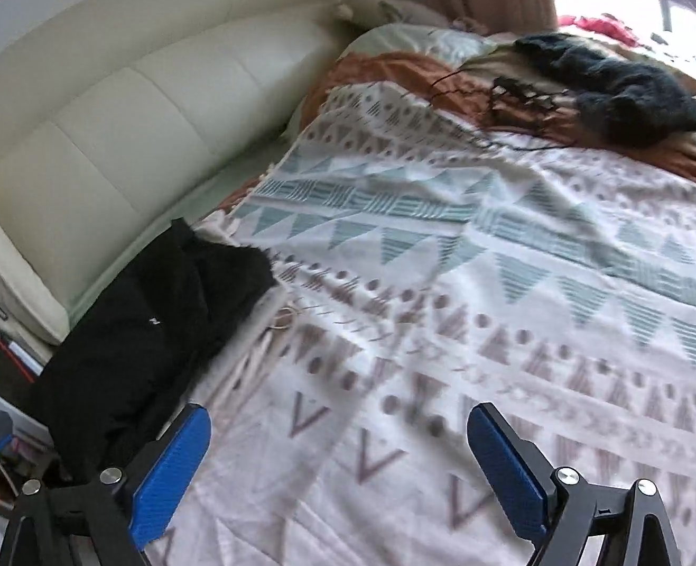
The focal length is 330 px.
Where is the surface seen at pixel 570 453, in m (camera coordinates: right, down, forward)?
(0.187, 0.134, 0.196)

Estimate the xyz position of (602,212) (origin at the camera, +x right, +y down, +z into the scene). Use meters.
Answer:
(0.395, -0.122, 0.387)

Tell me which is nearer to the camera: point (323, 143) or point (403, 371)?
point (403, 371)

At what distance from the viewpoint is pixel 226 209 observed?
0.62 m

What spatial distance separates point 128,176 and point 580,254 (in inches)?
32.74

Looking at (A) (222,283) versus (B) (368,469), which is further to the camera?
(A) (222,283)

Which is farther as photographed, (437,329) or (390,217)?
(390,217)

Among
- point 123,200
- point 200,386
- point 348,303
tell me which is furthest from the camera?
point 123,200

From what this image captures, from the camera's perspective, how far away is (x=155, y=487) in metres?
0.06

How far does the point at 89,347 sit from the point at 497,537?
47.0 centimetres

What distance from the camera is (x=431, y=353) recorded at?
29.5cm

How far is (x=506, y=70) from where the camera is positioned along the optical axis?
721 mm

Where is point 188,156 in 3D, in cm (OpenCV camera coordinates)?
(-37.4, -31.1, 67.0)

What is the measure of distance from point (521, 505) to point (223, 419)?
0.28 meters

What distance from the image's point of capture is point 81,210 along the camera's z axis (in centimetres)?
50.3

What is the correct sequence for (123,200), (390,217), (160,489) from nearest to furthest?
(160,489) → (390,217) → (123,200)

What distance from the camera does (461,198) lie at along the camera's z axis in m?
0.46

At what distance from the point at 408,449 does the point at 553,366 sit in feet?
0.52

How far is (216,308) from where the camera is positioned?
1.003 feet

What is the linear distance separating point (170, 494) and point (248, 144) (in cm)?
88.9

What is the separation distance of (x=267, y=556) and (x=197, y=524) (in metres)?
0.08

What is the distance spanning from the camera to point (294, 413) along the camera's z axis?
11.28 inches

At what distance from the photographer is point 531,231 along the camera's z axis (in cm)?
39.4
